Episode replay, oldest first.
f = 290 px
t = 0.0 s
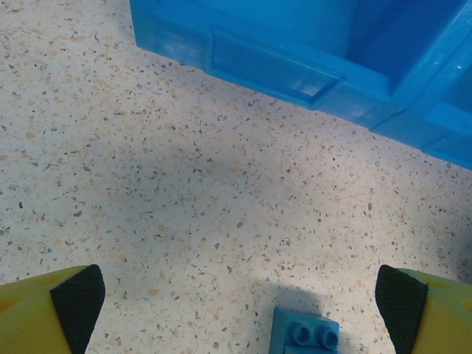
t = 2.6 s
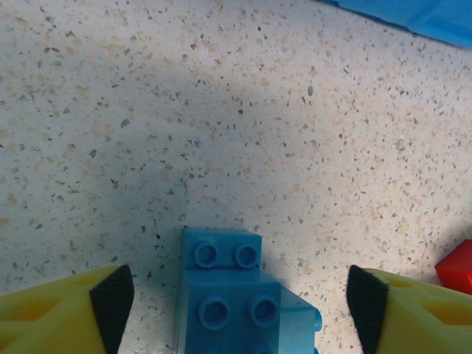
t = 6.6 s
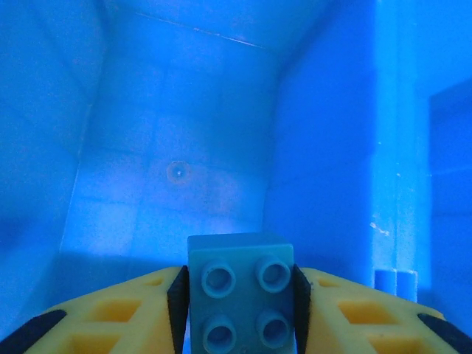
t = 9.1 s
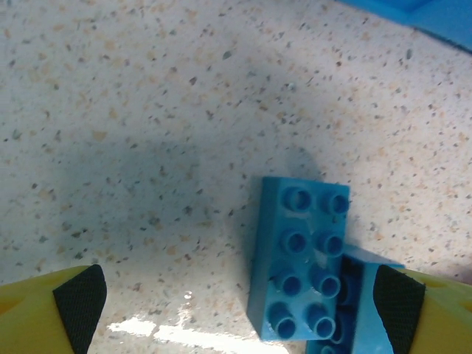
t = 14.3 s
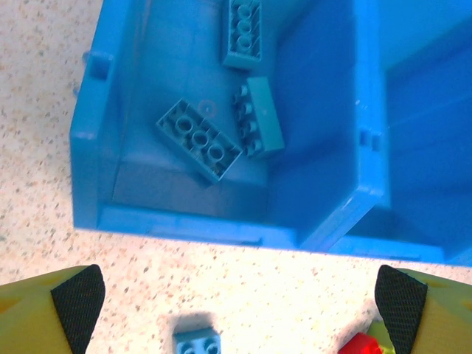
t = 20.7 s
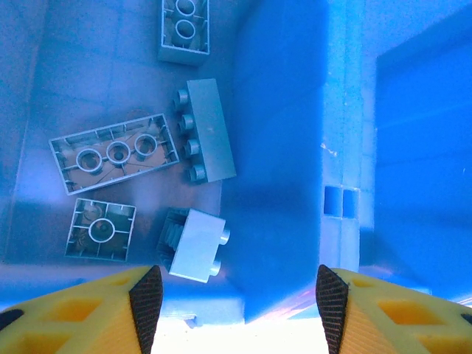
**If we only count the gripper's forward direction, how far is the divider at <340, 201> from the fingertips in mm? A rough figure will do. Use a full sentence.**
Measured along the approach axis, the fingertips are short of the divider at <340, 201> by 30 mm.

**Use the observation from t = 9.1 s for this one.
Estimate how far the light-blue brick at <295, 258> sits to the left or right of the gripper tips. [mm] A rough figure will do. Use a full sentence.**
Measured sideways from the fingers, the position of the light-blue brick at <295, 258> is 21 mm right.

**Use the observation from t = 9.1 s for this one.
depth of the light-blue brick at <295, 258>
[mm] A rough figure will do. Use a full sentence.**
From the lens, the light-blue brick at <295, 258> is about 111 mm away.

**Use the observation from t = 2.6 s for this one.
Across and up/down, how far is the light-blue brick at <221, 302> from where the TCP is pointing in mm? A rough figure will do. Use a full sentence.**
Depth aside, aligning with the light-blue brick at <221, 302> needs a move of 6 mm left and 9 mm down.

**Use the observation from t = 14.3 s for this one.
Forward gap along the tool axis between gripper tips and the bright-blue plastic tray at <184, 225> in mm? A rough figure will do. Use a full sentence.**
The remaining forward travel before the fingers are even with the bright-blue plastic tray at <184, 225> is 75 mm.

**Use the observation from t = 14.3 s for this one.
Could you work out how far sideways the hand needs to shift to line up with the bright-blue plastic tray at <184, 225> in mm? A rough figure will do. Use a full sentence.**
The side-to-side move that centers the gripper on the bright-blue plastic tray at <184, 225> is 34 mm left.

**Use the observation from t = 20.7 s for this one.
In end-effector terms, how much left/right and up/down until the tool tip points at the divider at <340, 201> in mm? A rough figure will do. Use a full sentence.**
Before approaching the divider at <340, 201>, the arm must first move 39 mm right and 13 mm up.

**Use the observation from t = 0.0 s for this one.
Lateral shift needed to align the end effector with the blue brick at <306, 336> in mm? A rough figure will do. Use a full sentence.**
The side offset from the fingertips to the blue brick at <306, 336> works out to 35 mm right.

